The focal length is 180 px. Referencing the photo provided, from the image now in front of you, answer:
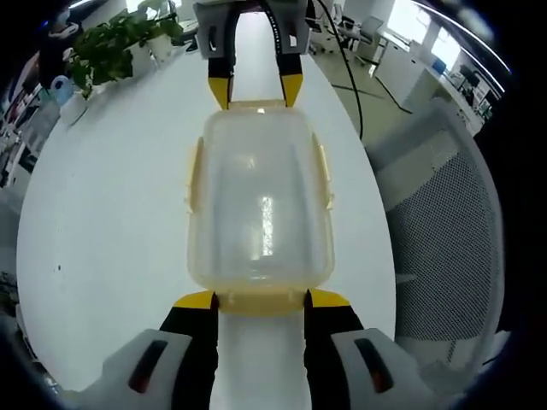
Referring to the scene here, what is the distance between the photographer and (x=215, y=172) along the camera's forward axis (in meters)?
0.19

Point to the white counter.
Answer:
[112, 196]

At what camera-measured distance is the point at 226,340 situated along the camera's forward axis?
16.2cm

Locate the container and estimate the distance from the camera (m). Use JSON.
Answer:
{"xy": [259, 205], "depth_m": 0.186}

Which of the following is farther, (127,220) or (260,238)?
(127,220)

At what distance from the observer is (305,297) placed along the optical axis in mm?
104

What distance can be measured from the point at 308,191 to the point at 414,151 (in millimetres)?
195

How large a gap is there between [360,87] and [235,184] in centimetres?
233.8

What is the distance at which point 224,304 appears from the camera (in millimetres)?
106

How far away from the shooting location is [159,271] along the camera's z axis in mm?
184

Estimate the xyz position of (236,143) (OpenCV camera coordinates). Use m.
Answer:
(-0.037, -0.071, 0.194)

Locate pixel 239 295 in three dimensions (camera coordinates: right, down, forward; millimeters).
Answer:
(-19, 59, 108)

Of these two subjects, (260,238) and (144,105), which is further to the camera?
(144,105)

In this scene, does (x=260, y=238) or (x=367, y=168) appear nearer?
(x=260, y=238)

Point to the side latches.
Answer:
(325, 176)

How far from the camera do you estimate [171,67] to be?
13.96 inches

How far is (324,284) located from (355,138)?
0.24 metres

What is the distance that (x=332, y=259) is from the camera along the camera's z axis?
19.4 centimetres

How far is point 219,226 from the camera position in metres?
0.18

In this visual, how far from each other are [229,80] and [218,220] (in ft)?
0.47
